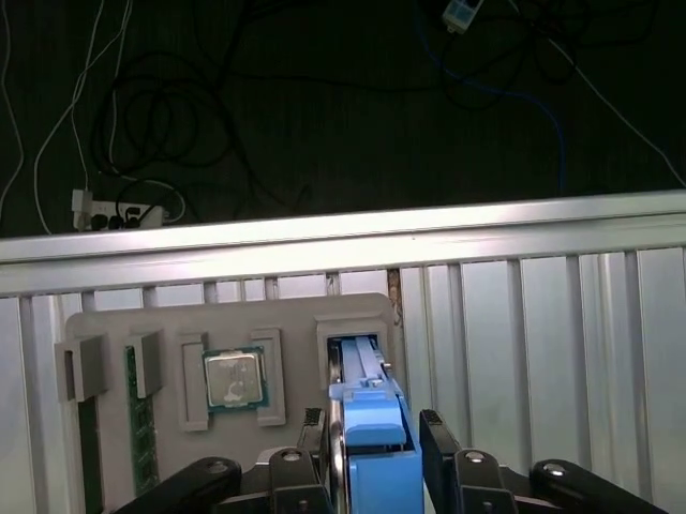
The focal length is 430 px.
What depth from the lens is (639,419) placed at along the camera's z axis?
283 millimetres

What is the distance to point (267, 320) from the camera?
0.877ft

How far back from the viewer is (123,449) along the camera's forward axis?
266 mm

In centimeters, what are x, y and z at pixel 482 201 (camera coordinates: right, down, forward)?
(37.3, -16.3, 113.1)

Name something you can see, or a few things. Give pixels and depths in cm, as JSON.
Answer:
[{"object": "processor", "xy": [235, 377], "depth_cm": 25.5}, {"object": "disk", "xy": [363, 369], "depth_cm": 17.8}, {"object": "grey parts tray", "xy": [107, 332], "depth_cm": 26.5}, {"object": "dark floor", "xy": [214, 127], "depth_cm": 110.6}]

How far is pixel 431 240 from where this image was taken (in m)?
0.279

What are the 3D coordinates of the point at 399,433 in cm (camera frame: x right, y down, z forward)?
(1.6, 4.8, 11.8)

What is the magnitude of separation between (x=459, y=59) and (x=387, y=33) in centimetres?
20.2

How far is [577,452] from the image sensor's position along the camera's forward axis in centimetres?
28.2

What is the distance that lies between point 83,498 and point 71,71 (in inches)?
47.59

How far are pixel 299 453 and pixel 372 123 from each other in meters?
1.093

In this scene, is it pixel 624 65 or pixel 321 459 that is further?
pixel 624 65

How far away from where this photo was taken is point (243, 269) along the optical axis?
0.905ft

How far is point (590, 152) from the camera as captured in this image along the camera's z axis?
3.728 feet

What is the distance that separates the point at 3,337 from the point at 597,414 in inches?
15.56

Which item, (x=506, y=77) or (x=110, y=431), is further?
(x=506, y=77)

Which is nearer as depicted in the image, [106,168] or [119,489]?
[119,489]

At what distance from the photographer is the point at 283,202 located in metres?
1.111
